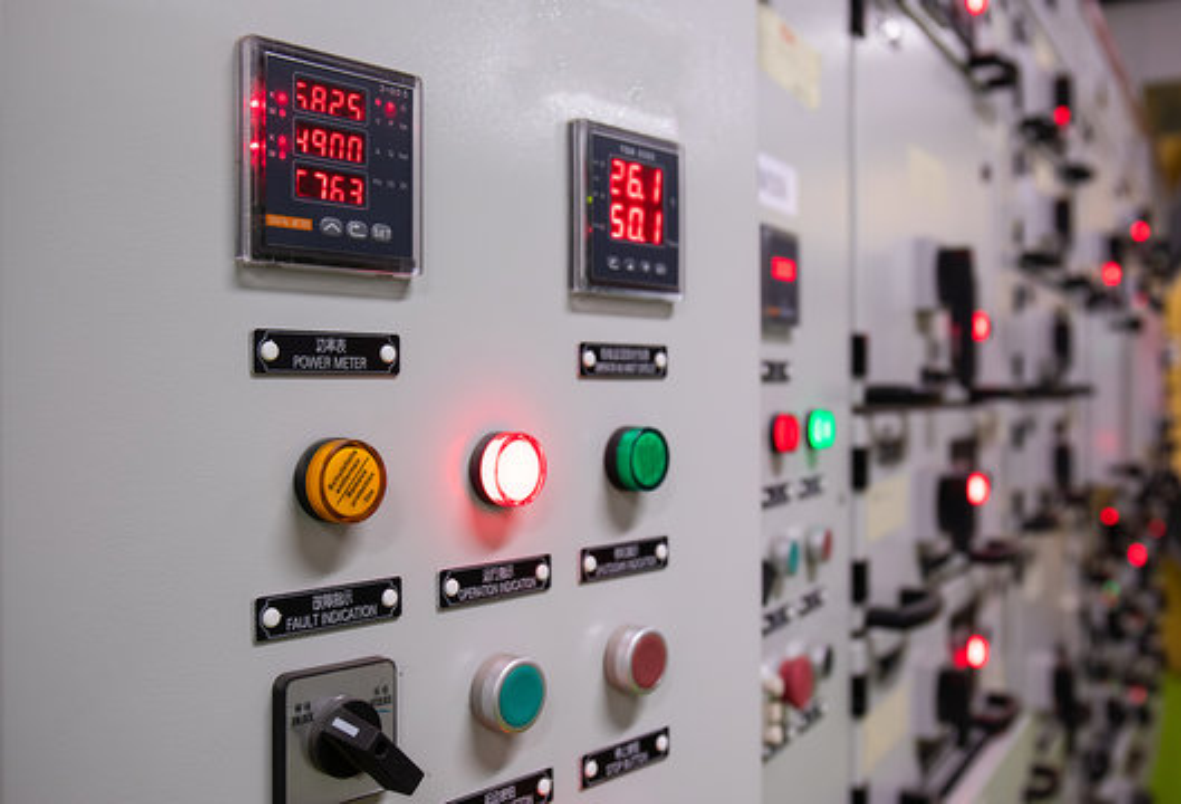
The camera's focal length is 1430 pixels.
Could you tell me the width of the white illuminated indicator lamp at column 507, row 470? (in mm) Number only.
27
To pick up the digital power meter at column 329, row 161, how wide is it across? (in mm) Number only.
80
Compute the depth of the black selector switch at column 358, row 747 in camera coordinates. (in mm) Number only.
468
